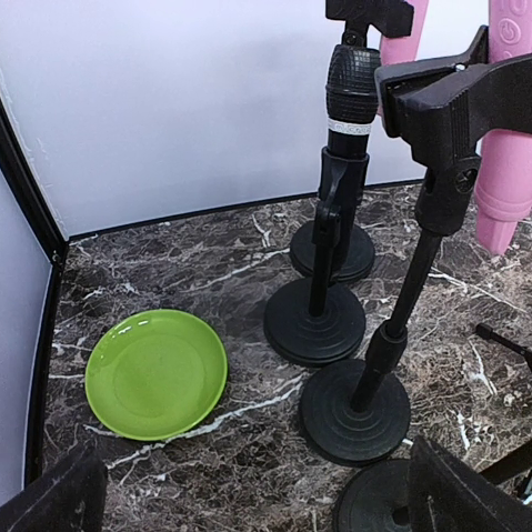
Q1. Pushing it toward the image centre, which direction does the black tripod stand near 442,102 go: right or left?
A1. left

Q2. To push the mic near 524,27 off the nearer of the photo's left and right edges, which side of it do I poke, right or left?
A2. left

